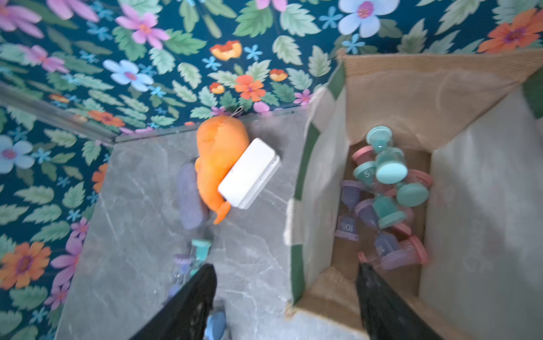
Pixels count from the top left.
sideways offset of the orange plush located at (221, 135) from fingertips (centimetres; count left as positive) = 12.6
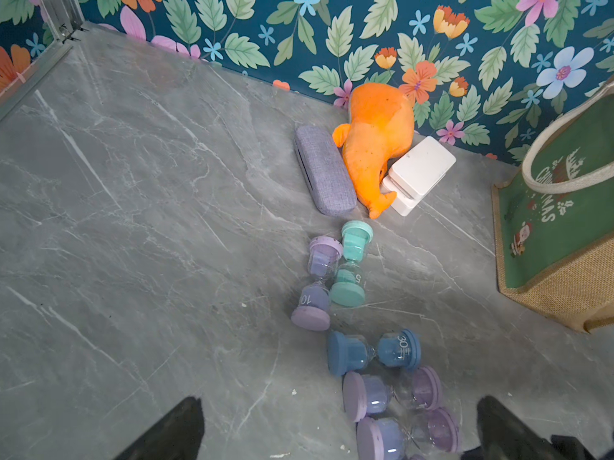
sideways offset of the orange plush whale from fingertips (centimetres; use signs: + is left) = -4.8
